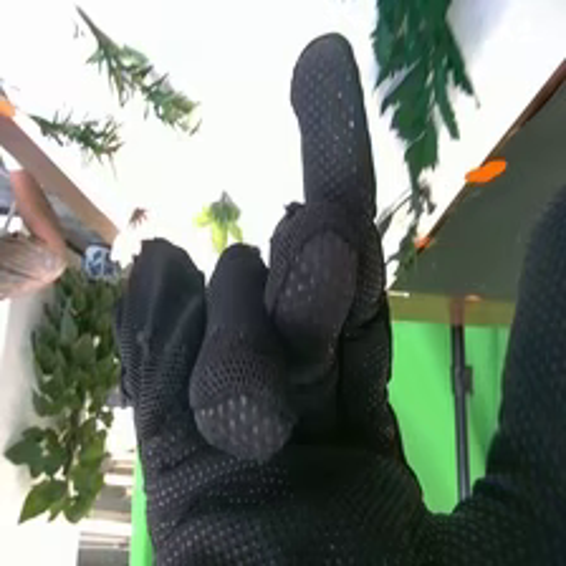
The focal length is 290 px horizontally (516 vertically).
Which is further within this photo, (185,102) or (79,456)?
(79,456)

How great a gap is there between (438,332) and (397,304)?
1042 millimetres

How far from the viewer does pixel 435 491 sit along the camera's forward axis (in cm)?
123.2

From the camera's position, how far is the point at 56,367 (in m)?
2.488

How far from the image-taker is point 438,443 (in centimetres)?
125.4

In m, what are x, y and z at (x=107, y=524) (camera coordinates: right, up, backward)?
(-2.305, -1.766, -3.651)

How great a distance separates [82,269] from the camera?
8.824 ft

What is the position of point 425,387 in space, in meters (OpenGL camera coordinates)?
(0.634, -0.272, -1.289)

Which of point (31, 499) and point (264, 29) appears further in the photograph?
point (31, 499)

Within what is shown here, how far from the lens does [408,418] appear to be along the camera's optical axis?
1.279 metres

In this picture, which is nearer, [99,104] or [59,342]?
[99,104]

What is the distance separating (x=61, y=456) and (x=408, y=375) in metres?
2.870

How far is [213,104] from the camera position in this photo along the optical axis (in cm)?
15.8

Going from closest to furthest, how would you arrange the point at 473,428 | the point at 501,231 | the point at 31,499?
the point at 501,231, the point at 473,428, the point at 31,499

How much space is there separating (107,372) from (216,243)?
3.013 m

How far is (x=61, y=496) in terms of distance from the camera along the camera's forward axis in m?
2.472

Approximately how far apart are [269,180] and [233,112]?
5.0cm

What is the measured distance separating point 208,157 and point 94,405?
3.182 metres

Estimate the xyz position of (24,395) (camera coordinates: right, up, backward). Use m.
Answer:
(-2.281, -0.559, -2.465)

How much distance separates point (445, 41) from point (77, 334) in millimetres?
3131

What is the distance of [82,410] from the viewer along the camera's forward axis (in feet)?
8.645

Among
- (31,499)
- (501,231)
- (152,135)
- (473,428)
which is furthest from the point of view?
(31,499)

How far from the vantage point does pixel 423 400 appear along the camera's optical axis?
1.283 metres
